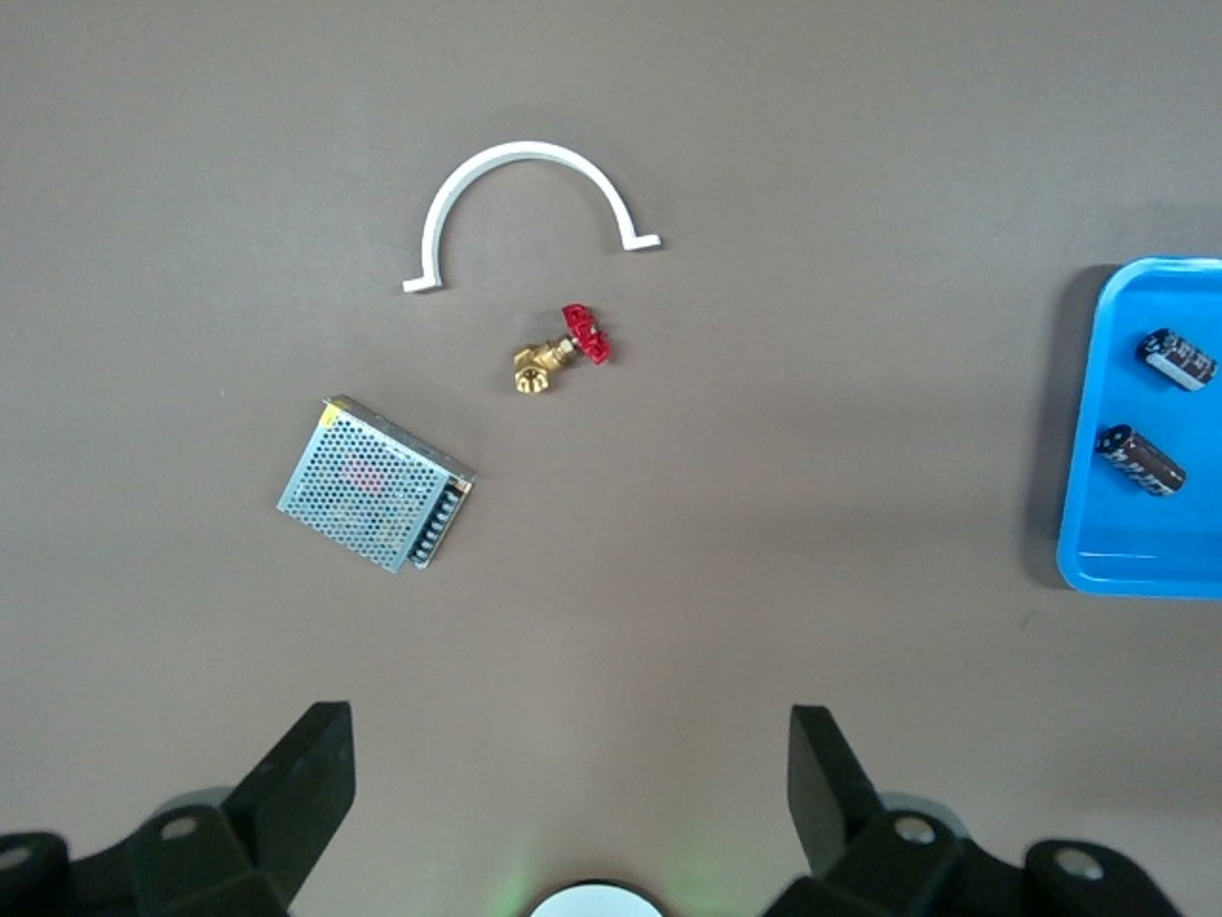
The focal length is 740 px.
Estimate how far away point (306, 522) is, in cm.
59.7
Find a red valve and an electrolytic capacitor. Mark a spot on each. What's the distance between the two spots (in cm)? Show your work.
Red valve: at (592, 342), depth ~ 55.3 cm
Electrolytic capacitor: at (1131, 453), depth ~ 57.2 cm
Difference across the image ~ 42.7 cm
Depth difference = 57.2 - 55.3 = 1.9 cm
Total distance = sqrt(difference across the image**2 + depth difference**2) = sqrt(42.7**2 + 1.9**2) = 42.7 cm
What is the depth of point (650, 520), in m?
0.624
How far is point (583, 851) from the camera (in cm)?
69.1
